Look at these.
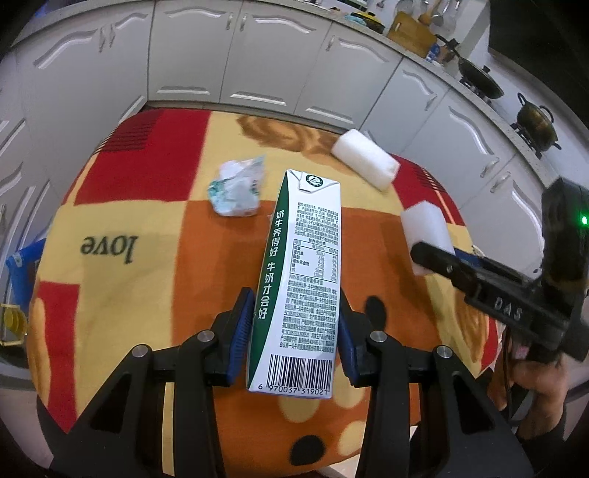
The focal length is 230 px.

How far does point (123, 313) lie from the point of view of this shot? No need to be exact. 123mm.
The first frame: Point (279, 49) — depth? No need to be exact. 877mm.
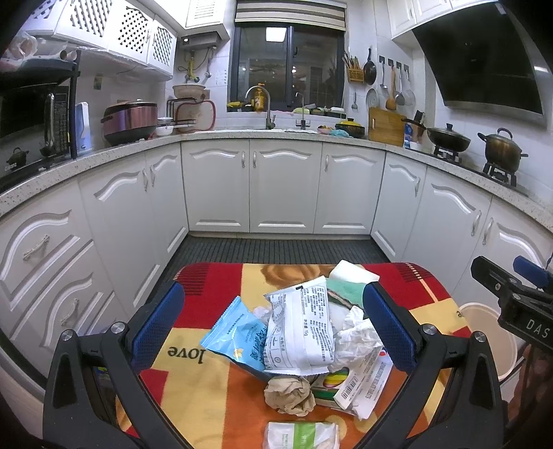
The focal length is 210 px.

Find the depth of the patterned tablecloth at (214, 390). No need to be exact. 199mm.
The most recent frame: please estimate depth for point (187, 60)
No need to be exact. 1358mm.
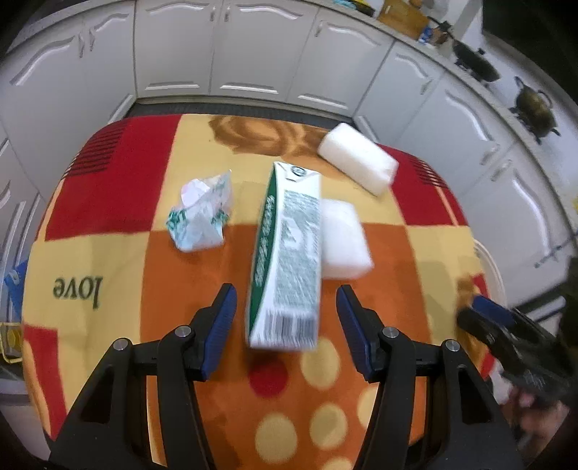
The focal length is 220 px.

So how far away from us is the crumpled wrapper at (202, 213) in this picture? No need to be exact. 147mm.
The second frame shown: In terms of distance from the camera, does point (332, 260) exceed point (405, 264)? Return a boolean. True
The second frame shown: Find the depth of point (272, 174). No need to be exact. 1354mm.
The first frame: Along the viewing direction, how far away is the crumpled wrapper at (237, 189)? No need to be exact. 181mm.
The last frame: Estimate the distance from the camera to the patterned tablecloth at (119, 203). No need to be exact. 159mm.
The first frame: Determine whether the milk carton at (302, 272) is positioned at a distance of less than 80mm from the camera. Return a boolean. False
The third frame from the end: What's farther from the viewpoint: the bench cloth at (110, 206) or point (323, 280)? The bench cloth at (110, 206).
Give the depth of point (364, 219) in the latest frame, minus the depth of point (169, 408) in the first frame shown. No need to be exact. 117mm.
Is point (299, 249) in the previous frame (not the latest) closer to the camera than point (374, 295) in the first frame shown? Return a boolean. False
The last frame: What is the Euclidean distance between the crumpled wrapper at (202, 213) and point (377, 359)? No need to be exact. 135mm.
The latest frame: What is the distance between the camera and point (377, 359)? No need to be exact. 67mm.
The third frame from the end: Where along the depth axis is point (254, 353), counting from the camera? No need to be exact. 83mm.
